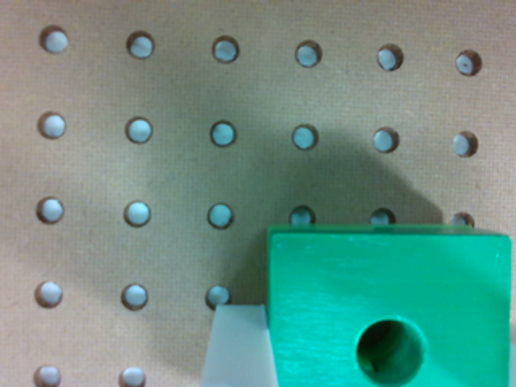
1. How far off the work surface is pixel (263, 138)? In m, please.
0.000 meters
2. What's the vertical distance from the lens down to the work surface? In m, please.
0.153 meters
